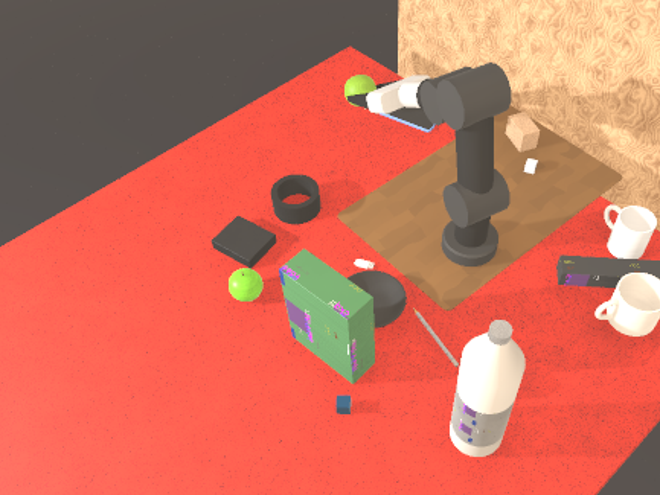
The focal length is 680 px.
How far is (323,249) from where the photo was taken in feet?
4.529

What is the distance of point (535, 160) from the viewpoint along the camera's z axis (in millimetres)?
1474

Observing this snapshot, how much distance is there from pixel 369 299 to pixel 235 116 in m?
0.795

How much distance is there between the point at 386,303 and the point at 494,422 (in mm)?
363

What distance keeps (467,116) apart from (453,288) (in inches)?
13.90

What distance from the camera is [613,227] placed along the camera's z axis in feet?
4.292

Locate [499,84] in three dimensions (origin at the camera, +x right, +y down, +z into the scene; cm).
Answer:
(27.4, -26.2, 109.4)

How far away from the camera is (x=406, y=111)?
1.630 m

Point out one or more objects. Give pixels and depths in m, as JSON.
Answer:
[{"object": "mug", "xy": [627, 239], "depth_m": 1.270}, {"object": "bottle", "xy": [486, 390], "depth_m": 0.904}, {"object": "box", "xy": [522, 131], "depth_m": 1.494}]

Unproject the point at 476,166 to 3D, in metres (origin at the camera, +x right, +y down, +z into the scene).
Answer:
(0.256, -0.140, 1.174)

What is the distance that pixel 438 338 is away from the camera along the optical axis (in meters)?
1.214

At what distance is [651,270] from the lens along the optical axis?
1.243 meters

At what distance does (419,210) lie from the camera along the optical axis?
143.0cm

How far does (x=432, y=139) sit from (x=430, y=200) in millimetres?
197

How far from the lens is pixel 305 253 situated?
3.650ft
